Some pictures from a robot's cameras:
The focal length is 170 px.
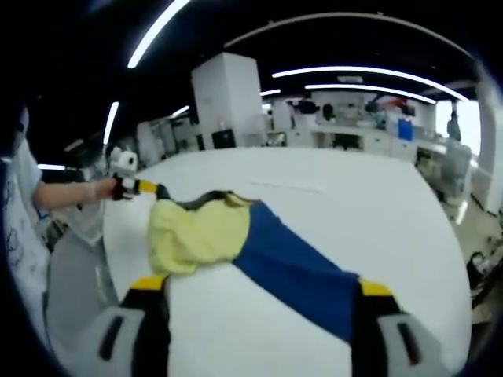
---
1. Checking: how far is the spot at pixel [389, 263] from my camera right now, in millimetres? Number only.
214
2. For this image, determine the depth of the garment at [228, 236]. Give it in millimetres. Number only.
358
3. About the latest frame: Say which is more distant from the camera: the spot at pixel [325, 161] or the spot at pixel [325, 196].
spot at pixel [325, 161]
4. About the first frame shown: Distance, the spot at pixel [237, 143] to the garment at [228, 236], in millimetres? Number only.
2726
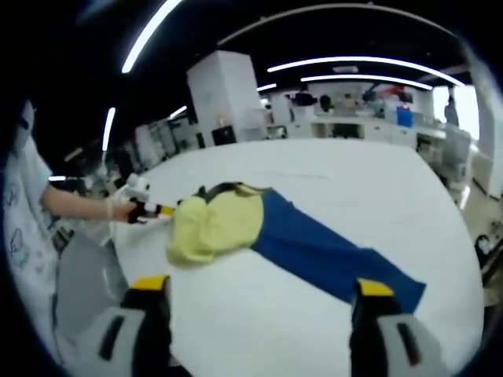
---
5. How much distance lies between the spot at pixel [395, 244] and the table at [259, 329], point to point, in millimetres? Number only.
267
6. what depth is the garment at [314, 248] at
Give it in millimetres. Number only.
268
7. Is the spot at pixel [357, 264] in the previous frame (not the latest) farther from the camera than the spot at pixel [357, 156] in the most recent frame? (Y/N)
N
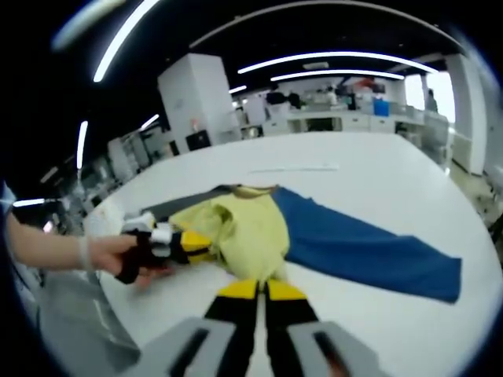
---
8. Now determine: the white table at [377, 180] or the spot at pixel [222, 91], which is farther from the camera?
spot at pixel [222, 91]
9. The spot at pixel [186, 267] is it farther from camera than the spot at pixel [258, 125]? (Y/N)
N
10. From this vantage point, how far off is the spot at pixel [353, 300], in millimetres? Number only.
149
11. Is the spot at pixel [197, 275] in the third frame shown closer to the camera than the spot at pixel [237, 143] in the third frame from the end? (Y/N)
Y
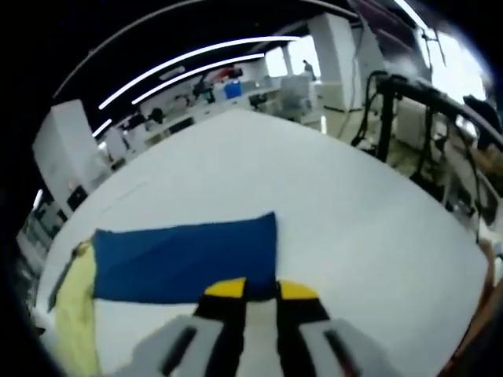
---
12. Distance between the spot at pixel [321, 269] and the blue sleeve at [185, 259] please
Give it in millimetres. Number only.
133
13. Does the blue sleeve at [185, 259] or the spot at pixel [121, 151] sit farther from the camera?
spot at pixel [121, 151]
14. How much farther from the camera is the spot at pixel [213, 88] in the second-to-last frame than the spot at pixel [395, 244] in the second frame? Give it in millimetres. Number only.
2287
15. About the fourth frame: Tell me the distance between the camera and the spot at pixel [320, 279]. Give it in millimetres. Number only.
111
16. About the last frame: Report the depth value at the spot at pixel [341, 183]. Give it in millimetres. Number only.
184
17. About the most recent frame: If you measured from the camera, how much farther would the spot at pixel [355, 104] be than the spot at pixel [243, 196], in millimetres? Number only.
2732
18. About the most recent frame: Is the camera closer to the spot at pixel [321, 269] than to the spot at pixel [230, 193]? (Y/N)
Y
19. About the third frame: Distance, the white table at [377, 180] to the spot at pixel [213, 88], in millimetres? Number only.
3263
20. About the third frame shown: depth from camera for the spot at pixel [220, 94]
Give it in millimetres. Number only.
2696
